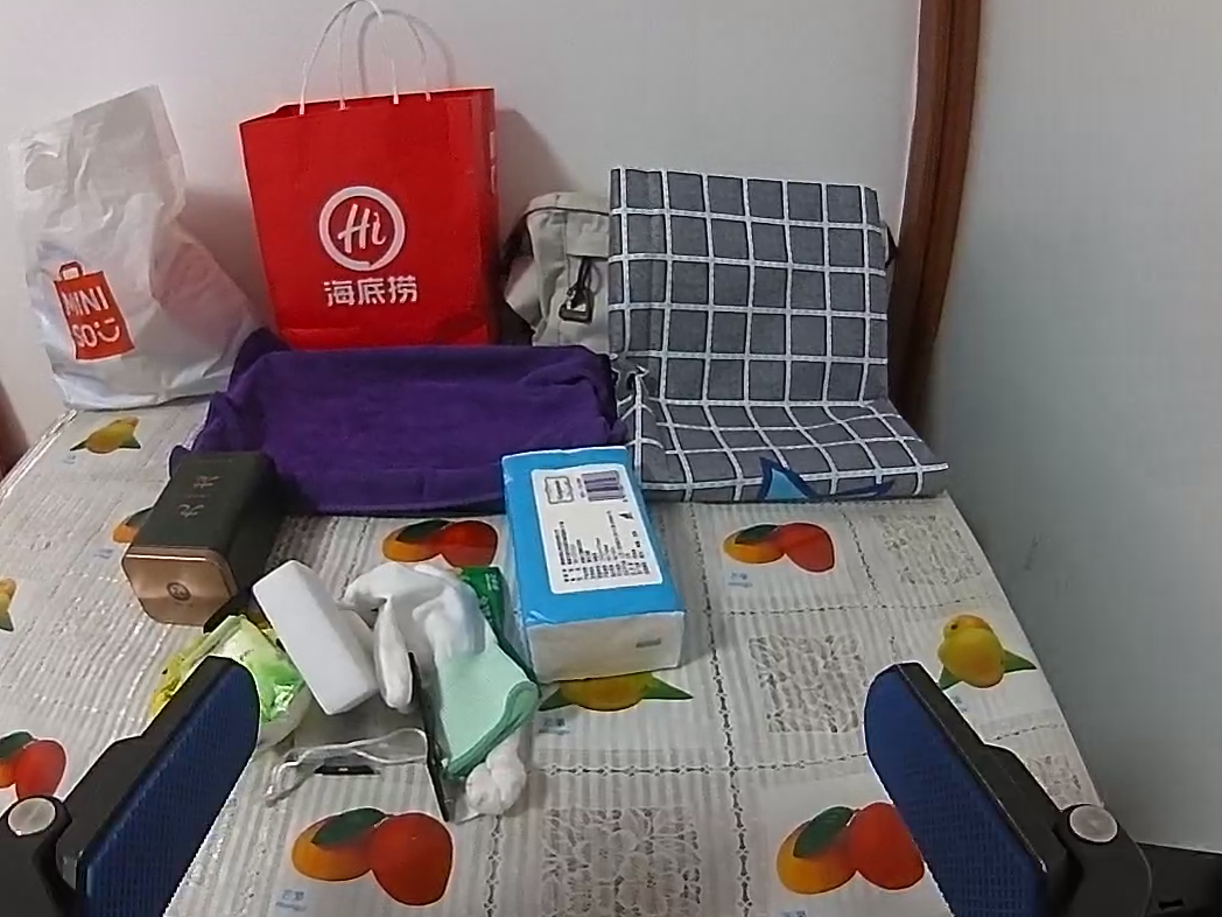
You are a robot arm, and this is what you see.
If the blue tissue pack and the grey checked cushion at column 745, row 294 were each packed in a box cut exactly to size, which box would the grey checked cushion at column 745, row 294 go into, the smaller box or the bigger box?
the bigger box
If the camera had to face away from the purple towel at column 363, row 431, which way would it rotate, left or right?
right
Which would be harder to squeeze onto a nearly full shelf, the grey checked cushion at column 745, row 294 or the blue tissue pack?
the grey checked cushion
